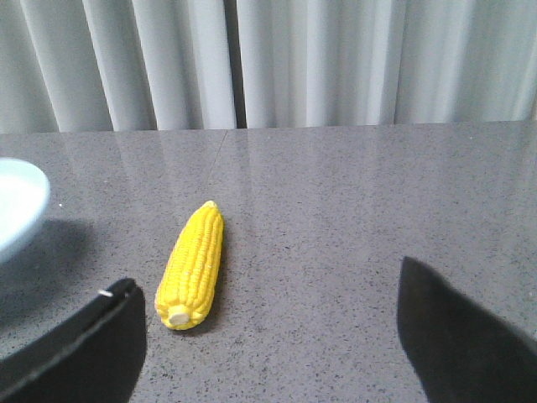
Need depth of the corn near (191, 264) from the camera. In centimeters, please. 37.4 cm or so.
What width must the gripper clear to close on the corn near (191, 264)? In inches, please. The corn near (191, 264): about 1.9 in.
